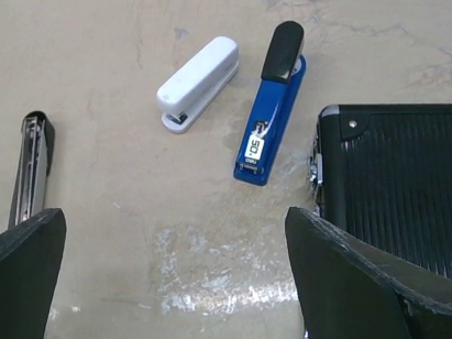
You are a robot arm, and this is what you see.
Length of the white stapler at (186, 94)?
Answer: 10.6 centimetres
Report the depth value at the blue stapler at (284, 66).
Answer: 38.6 centimetres
